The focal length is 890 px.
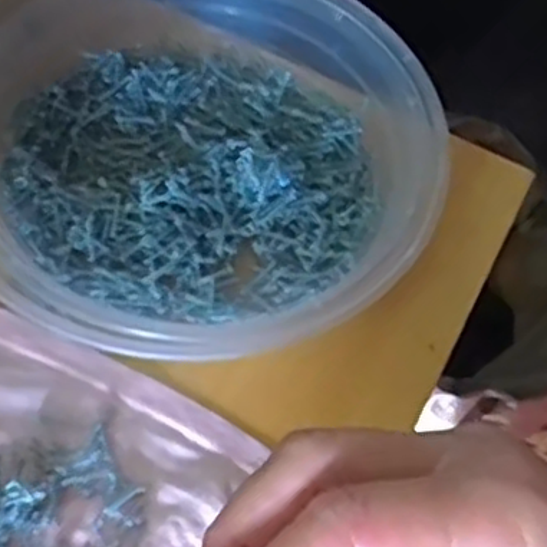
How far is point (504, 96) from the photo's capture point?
1266 millimetres

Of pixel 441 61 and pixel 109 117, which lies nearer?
pixel 109 117

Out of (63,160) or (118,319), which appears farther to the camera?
(63,160)

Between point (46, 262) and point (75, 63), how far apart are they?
0.11 meters

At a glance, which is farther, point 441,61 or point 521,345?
point 441,61

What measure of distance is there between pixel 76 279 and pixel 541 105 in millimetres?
1012

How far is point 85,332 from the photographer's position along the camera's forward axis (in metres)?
0.36

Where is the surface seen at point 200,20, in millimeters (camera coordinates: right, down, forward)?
(-38, -131, 458)

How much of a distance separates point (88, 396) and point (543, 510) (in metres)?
0.20

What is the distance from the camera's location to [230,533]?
213 mm

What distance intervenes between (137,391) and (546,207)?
0.63 m

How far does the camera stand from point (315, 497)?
0.681 feet

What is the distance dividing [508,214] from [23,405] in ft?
0.78

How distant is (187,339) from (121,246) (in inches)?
2.03

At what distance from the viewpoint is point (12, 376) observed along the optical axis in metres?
0.35

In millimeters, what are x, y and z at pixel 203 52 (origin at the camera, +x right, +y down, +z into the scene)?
(-36, -112, 449)

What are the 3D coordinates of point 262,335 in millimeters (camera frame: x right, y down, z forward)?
(-5, 25, 361)

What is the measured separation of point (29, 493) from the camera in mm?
318

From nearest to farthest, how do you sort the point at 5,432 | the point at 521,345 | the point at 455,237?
1. the point at 5,432
2. the point at 455,237
3. the point at 521,345

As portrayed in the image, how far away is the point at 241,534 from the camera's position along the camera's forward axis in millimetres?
213

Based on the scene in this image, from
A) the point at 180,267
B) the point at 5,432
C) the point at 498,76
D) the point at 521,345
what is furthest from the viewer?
the point at 498,76

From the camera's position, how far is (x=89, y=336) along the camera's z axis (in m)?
0.36

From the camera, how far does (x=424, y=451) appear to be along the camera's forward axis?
220 mm
